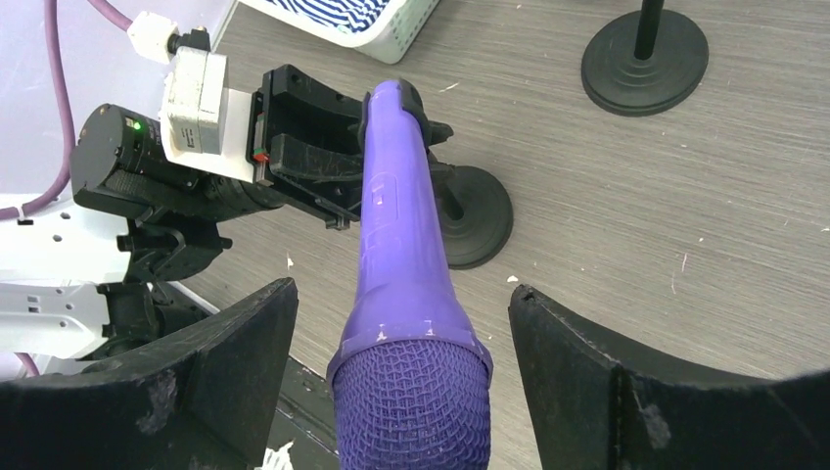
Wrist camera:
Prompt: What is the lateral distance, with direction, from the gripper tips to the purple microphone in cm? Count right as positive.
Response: 0.3

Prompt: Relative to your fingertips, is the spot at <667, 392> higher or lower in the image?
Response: lower

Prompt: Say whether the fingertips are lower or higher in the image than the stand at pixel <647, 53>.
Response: lower

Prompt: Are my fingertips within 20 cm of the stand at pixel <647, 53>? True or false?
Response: false

